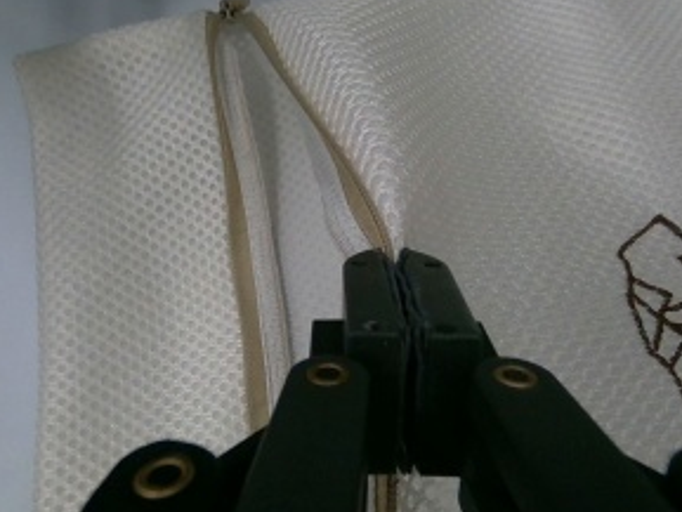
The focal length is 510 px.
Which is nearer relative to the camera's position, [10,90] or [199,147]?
[199,147]

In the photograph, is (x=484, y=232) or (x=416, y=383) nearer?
(x=416, y=383)

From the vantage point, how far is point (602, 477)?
0.05m

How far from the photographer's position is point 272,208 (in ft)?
0.60

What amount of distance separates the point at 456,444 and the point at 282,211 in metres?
0.12

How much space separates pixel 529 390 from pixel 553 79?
16.2 centimetres

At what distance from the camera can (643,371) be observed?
0.15 m

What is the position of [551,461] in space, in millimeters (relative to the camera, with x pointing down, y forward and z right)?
(22, 54, 22)

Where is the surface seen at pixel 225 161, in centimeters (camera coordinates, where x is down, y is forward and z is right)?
(-3.3, 18.1, -4.1)

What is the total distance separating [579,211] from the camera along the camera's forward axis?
0.17 meters

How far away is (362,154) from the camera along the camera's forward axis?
6.27 inches

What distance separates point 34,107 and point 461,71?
6.38 inches

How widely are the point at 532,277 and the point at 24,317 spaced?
6.92 inches

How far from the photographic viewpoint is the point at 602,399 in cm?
14.6

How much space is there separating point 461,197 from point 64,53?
15.8 cm

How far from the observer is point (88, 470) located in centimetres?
14.7

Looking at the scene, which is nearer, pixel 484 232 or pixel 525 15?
pixel 484 232

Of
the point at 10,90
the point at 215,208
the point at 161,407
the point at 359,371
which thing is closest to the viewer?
the point at 359,371

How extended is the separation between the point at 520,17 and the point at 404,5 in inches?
1.89

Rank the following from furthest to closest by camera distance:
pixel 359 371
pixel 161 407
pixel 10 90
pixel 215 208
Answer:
pixel 10 90, pixel 215 208, pixel 161 407, pixel 359 371

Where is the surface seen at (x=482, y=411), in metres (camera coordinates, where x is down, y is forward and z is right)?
(0.020, 0.066, 0.018)

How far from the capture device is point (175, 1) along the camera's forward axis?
0.24m

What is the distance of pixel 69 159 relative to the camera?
0.19 metres
